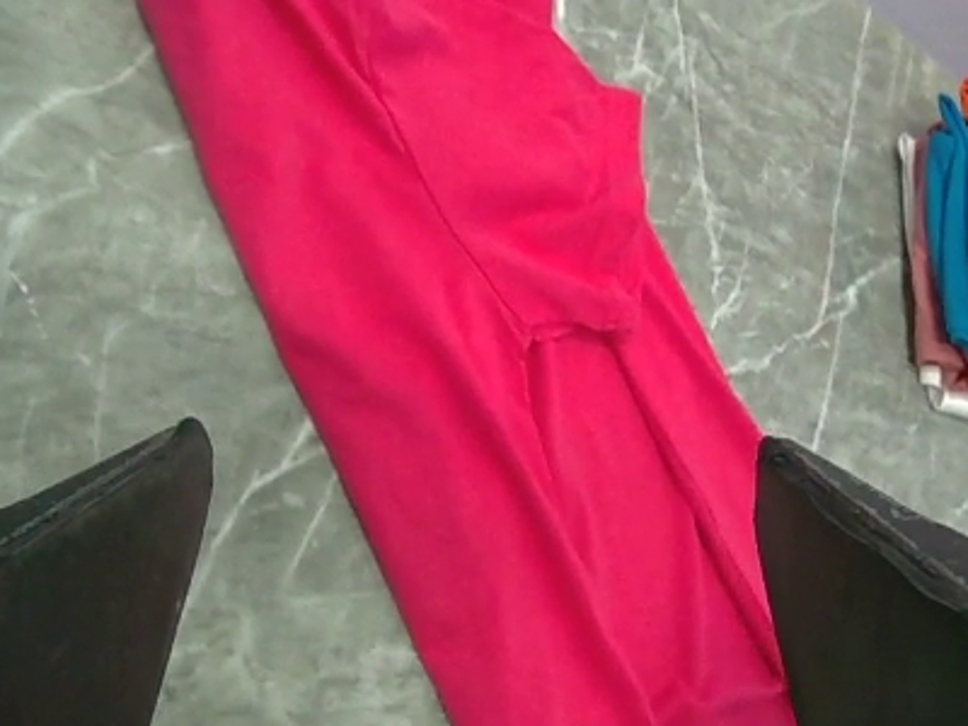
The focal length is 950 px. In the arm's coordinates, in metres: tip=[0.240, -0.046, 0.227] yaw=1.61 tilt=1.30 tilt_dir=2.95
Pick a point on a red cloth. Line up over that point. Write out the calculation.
Red cloth: at (419, 165)
Where the gripper would land: (89, 561)
Error right in the picture ~ 0.107 m
Error up in the picture ~ 0.177 m
Picture right, in the arm's axes = (cos(yaw), sin(yaw)) = (cos(1.61), sin(1.61)) = (-0.039, 0.999)
Picture up, in the arm's axes = (-sin(yaw), cos(yaw)) = (-0.999, -0.039)
Move = error right * picture right + error up * picture up = 0.107 * (-0.039, 0.999) + 0.177 * (-0.999, -0.039) = (-0.181, 0.100) m
Target = tip + move = (0.240, -0.046) + (-0.181, 0.100) = (0.059, 0.054) m
Distance to move = sqrt((-0.181)**2 + 0.100**2) = 0.207 m
Lined up already (within 0.02 m)? 0.207 >= 0.02, so no
